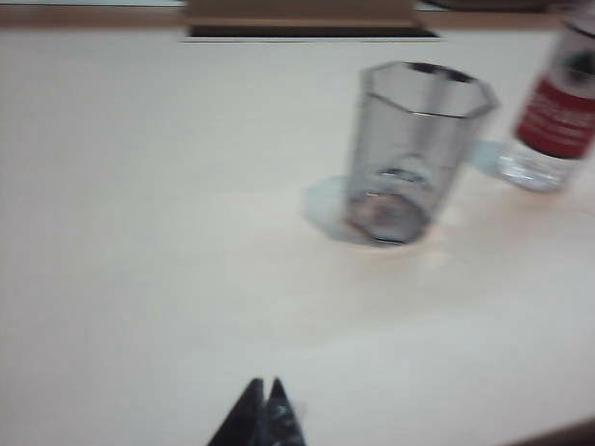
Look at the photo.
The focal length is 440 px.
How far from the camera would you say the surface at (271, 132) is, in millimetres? 414 mm
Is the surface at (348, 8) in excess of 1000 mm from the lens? no
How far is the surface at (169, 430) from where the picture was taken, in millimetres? 203 mm
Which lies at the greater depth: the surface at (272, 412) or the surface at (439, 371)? the surface at (439, 371)
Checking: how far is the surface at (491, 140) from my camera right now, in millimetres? 432 mm
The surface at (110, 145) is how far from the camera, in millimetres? 377 mm
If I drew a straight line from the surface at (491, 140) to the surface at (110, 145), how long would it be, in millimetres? 355 mm
